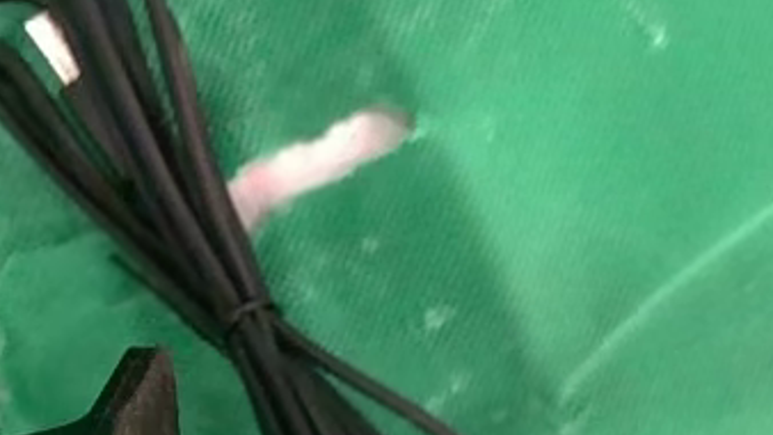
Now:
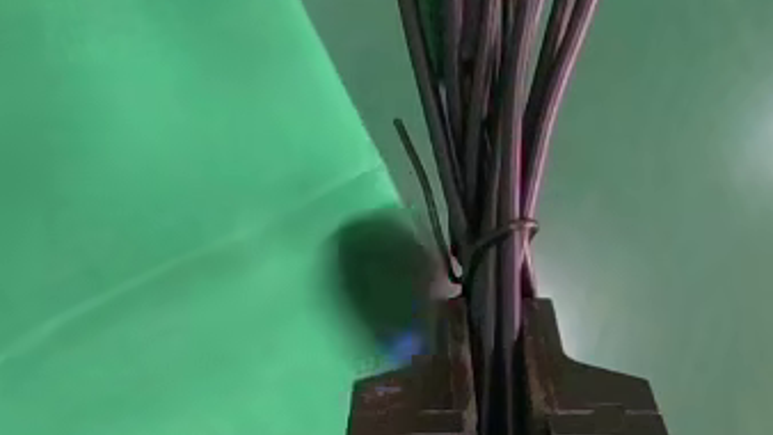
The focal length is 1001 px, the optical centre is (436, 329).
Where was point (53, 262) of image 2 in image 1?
out of view
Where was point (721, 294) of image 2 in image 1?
out of view
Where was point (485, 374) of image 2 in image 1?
on the gripper
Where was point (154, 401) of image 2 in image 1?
out of view
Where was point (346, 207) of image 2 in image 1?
out of view
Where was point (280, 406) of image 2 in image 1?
out of view
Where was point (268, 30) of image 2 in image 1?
out of view
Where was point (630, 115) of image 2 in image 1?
out of view
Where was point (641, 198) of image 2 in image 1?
out of view
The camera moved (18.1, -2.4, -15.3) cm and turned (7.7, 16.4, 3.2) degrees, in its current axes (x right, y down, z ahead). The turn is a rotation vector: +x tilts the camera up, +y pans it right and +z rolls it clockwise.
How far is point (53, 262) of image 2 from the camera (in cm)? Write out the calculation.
In image 1: out of view, so can't triangulate
Depth by eye ≈ 36.5 cm
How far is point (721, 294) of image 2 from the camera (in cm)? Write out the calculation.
In image 1: out of view, so can't triangulate
Depth by eye ≈ 50.3 cm
